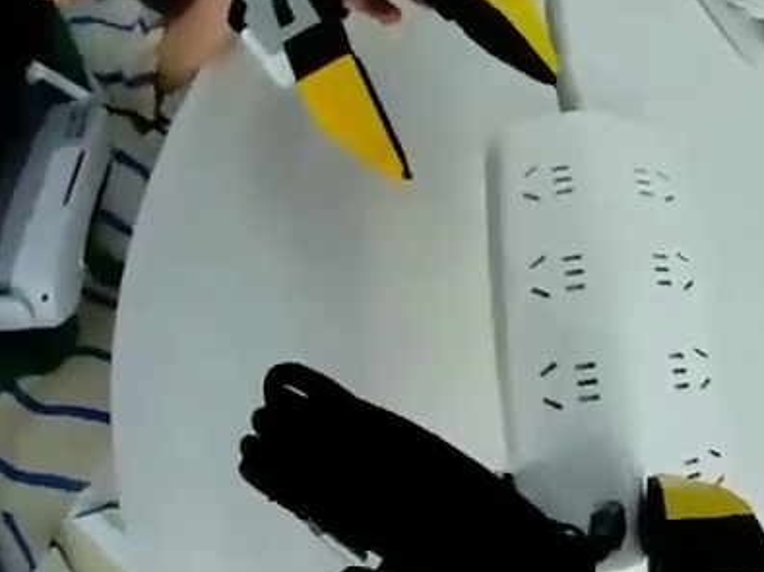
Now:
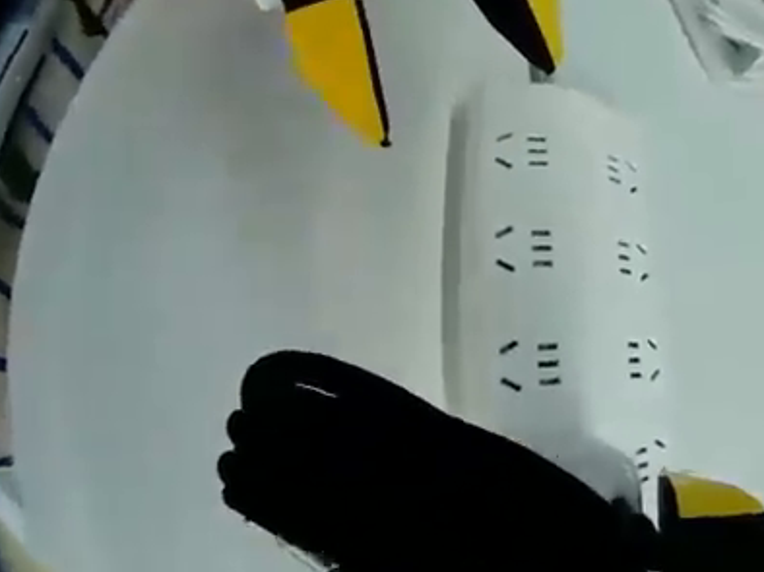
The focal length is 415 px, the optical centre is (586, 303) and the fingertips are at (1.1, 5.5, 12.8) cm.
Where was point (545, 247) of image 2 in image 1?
[577, 270]
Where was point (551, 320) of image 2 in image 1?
[588, 340]
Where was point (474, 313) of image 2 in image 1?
[516, 341]
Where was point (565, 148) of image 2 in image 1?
[589, 171]
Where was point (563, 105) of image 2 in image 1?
[585, 128]
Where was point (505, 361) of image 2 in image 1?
[545, 383]
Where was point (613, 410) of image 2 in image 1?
[656, 421]
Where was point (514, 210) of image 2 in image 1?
[545, 239]
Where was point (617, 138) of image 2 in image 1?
[646, 150]
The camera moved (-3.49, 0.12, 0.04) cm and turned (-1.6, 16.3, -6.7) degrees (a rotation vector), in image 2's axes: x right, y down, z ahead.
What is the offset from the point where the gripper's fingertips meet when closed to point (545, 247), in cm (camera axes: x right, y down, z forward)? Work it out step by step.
In image 1: (577, 270)
Lens distortion: small
Without the rotation = (577, 270) rotated by (1.6, -16.3, 6.7) degrees = (460, 248)
Disparity in x = 460 − 545 = -85 px
Pixels from centre = 460 − 586 = -126 px
Depth = (focal length × move right − pixels from centre × move ahead) / disparity = (415 × (-3.49) − (-126) × 0.04) / (-85) = (-1448.35 − (-5.04)) / (-85) = -1443.31 / (-85) = 17.0 cm
Right of the camera = (x − centre x) × depth / focal length = (545 − 586) × 17.0 / 415 = -1.7 cm
Down from the camera = (y − centre y) × depth / focal length = (247 − 303) × 17.0 / 415 = -2.3 cm
Offset = (right, down, depth) − fingertips = (-1.7, -2.3, 17.0) − (1.1, 5.5, 12.8) = (-2.8, -7.8, 4.2) cm
Between the fingers? no
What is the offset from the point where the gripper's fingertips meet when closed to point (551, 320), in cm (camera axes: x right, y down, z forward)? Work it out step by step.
In image 1: (588, 340)
Lens distortion: small
Without the rotation = (588, 340) rotated by (1.6, -16.3, 6.7) degrees = (463, 322)
Disparity in x = 463 − 551 = -88 px
Pixels from centre = 463 − 586 = -123 px
Depth = (focal length × move right − pixels from centre × move ahead) / disparity = (415 × (-3.49) − (-123) × 0.04) / (-88) = (-1448.35 − (-4.92)) / (-88) = -1443.43 / (-88) = 16.4 cm
Right of the camera = (x − centre x) × depth / focal length = (551 − 586) × 16.4 / 415 = -1.4 cm
Down from the camera = (y − centre y) × depth / focal length = (320 − 303) × 16.4 / 415 = 0.7 cm
Offset = (right, down, depth) − fingertips = (-1.4, 0.7, 16.4) − (1.1, 5.5, 12.8) = (-2.5, -4.8, 3.6) cm
Between the fingers? no
